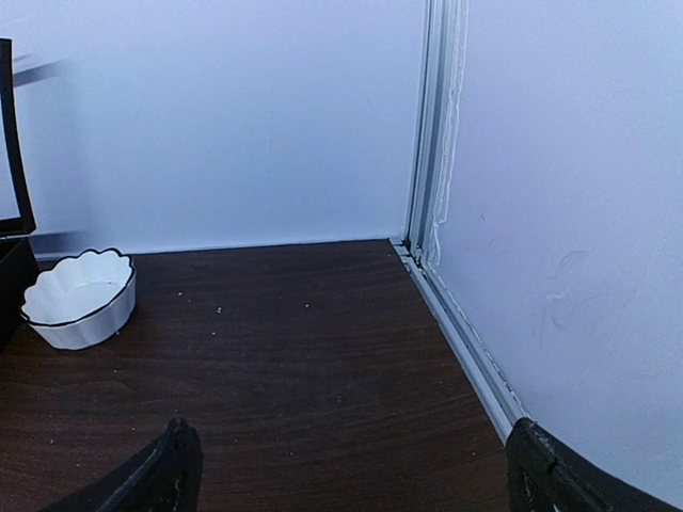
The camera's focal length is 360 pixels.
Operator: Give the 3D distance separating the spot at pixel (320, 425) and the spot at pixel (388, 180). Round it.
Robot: 35cm
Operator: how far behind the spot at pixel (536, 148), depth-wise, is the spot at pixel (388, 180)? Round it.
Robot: 21cm
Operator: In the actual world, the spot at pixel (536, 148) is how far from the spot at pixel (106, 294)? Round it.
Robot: 47cm
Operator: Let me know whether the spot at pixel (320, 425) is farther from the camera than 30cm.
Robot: no
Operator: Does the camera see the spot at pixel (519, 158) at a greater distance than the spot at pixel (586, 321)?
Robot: yes
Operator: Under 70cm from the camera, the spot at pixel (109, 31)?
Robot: yes
